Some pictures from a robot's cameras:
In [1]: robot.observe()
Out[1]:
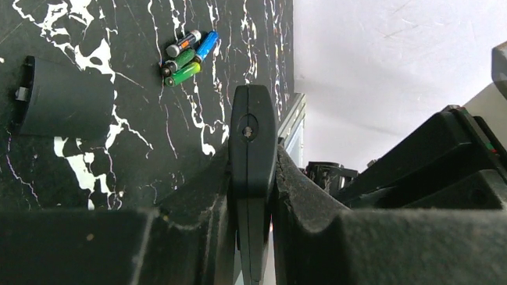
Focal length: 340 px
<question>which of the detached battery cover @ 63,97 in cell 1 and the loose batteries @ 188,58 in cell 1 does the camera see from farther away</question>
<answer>the loose batteries</answer>
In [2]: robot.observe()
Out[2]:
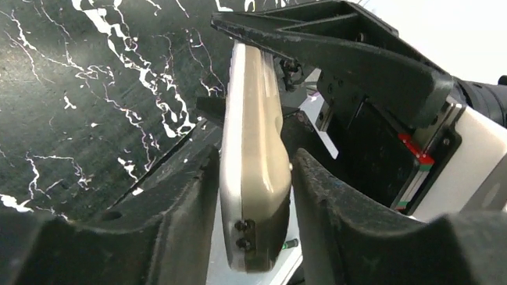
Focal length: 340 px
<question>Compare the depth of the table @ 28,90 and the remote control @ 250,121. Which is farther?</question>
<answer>the table</answer>
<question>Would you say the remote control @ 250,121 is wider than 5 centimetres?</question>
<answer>no</answer>
